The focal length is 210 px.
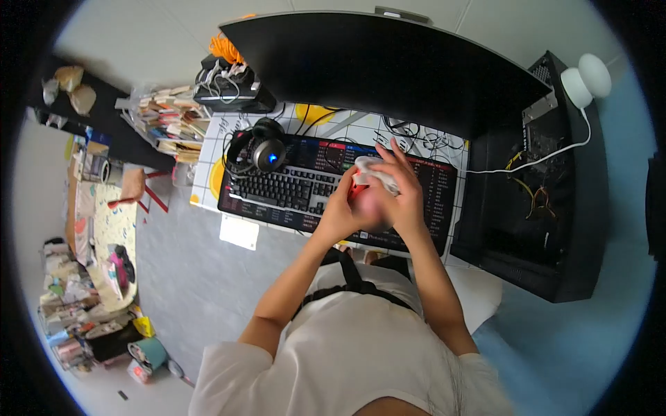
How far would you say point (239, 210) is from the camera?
2.179 ft

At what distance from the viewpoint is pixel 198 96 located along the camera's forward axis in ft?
1.871

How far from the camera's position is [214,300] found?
5.720 ft

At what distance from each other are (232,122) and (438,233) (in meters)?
0.804

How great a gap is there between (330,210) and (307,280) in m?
0.129

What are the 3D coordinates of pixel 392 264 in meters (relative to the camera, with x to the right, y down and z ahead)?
(0.178, 0.203, 0.721)

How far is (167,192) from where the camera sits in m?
1.691

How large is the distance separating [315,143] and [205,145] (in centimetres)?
46.1

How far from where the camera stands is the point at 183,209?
5.251 ft

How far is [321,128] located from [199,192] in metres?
0.525

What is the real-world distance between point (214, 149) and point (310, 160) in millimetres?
394

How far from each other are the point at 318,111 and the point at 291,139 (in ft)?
0.430

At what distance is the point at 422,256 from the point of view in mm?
313

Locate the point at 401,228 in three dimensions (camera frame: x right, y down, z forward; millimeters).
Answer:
(89, 32, 308)

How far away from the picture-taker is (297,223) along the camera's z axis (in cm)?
64.0

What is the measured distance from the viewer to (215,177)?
2.221ft

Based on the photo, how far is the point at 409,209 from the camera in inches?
11.47

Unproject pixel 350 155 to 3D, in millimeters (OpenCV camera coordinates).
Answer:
(25, -153, 621)
